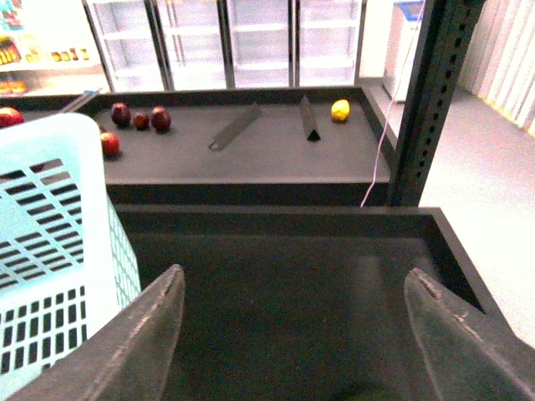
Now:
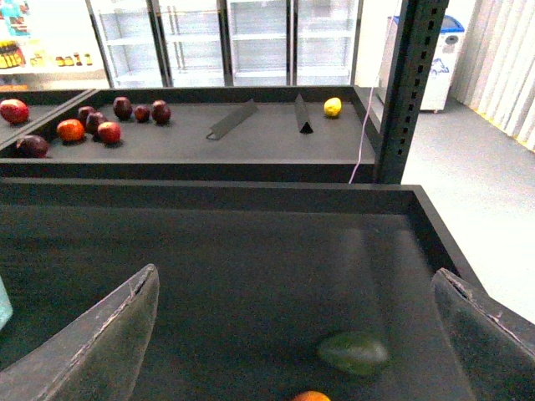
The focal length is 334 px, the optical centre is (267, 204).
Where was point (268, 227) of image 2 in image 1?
[277, 255]
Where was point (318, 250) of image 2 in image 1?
[331, 282]
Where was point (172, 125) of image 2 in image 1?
[173, 133]
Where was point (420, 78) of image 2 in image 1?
[443, 98]
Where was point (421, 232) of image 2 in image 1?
[441, 262]
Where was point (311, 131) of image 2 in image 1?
[318, 139]
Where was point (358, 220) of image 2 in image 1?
[372, 245]
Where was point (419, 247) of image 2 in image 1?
[439, 278]
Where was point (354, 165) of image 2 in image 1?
[367, 185]
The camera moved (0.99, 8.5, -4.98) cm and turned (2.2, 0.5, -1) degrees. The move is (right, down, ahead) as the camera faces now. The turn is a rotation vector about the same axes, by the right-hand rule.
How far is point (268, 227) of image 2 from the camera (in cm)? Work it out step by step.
Match in image 1: (277, 255)
Lens distortion: small
Without the rotation = (277, 255) rotated by (-2.2, -0.5, 1) degrees = (273, 268)
Parallax in y = 268 - 227 = 41 px
Pixels from centre = 268 - 204 = 64 px
Depth = (focal length × move down - pixels from centre × move ahead) / parallax = (334 × 8.5 - 64 × (-4.98)) / 41 = (2839 - (-318.72)) / 41 = 3157.72 / 41 = 77.0 cm
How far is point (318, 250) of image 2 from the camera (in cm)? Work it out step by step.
Match in image 1: (331, 282)
Lens distortion: small
Without the rotation = (331, 282) rotated by (-2.2, -0.5, 1) degrees = (327, 297)
Parallax in y = 297 - 250 = 47 px
Pixels from centre = 297 - 204 = 93 px
Depth = (focal length × move down - pixels from centre × move ahead) / parallax = (334 × 8.5 - 93 × (-4.98)) / 47 = (2839 - (-463.14)) / 47 = 3302.14 / 47 = 70.3 cm
